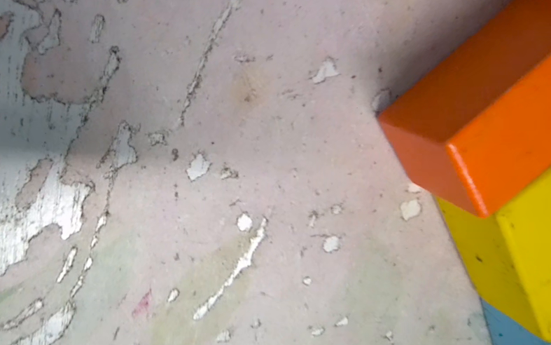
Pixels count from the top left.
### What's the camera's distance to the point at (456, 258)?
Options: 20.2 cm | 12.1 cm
20.2 cm

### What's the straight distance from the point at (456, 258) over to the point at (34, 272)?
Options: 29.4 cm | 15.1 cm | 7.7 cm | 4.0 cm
15.1 cm

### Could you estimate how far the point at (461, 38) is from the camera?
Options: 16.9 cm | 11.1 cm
16.9 cm

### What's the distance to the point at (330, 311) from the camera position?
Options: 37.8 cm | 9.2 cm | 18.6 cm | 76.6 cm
18.6 cm

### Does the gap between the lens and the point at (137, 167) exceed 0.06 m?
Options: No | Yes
Yes

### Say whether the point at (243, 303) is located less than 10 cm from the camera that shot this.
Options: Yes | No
No

